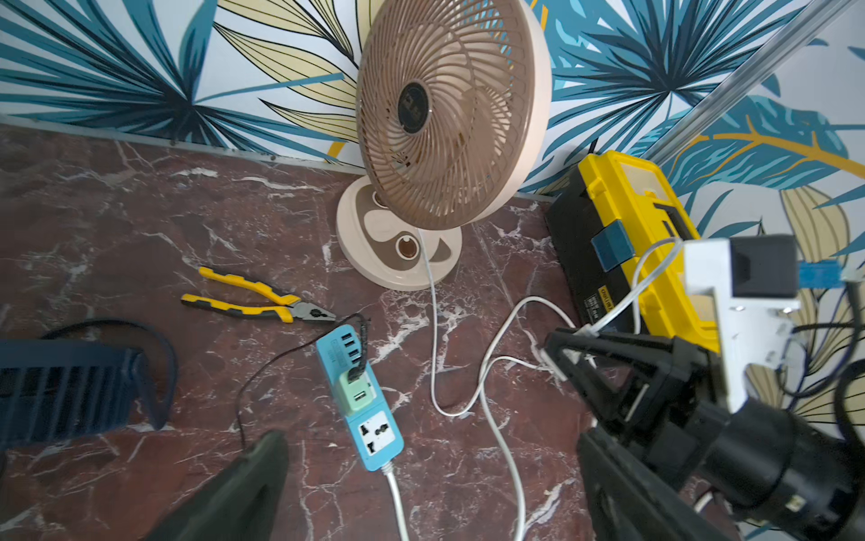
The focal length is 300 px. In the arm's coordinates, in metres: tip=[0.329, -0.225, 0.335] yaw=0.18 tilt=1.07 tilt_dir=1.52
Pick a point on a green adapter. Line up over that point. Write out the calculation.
Green adapter: pixel (354, 391)
Going straight down, the gripper lands at: (323, 460)
Offset right in the image ≈ 0.014 m
Offset up in the image ≈ 0.058 m
Image right, in the arm's axes = (cos(yaw), sin(yaw)) = (cos(0.18), sin(0.18)) = (0.984, 0.179)
Image up, in the arm's axes = (-sin(yaw), cos(yaw)) = (-0.179, 0.984)
Move = offset right × image right + offset up × image up = 0.014 × (0.984, 0.179) + 0.058 × (-0.179, 0.984) = (0.003, 0.060) m
Target = tip + move = (0.329, -0.225) + (0.003, 0.060) = (0.332, -0.165) m
Distance to move = √(0.003² + 0.060²) = 0.060 m
Lined up before the move (within 0.02 m)? 0.060 ≥ 0.02, so no
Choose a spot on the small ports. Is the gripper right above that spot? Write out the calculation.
Small ports: pixel (349, 344)
Going straight down, the gripper lands at: (323, 460)
Offset right in the image ≈ 0.008 m
Offset up in the image ≈ 0.121 m
Image right, in the arm's axes = (cos(yaw), sin(yaw)) = (cos(0.18), sin(0.18)) = (0.984, 0.179)
Image up, in the arm's axes = (-sin(yaw), cos(yaw)) = (-0.179, 0.984)
Move = offset right × image right + offset up × image up = 0.008 × (0.984, 0.179) + 0.121 × (-0.179, 0.984) = (-0.014, 0.120) m
Target = tip + move = (0.329, -0.225) + (-0.014, 0.120) = (0.315, -0.105) m
Distance to move = √((-0.014)² + 0.120²) = 0.121 m
Lined up (within 0.02 m)? 0.121 ≥ 0.02, so no
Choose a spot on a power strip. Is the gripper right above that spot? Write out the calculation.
Power strip: pixel (374, 433)
Going straight down, the gripper lands at: (323, 460)
Offset right in the image ≈ 0.049 m
Offset up in the image ≈ 0.026 m
Image right, in the arm's axes = (cos(yaw), sin(yaw)) = (cos(0.18), sin(0.18)) = (0.984, 0.179)
Image up, in the arm's axes = (-sin(yaw), cos(yaw)) = (-0.179, 0.984)
Move = offset right × image right + offset up × image up = 0.049 × (0.984, 0.179) + 0.026 × (-0.179, 0.984) = (0.044, 0.034) m
Target = tip + move = (0.329, -0.225) + (0.044, 0.034) = (0.373, -0.191) m
Distance to move = √(0.044² + 0.034²) = 0.056 m
Lined up (within 0.02 m)? 0.056 ≥ 0.02, so no
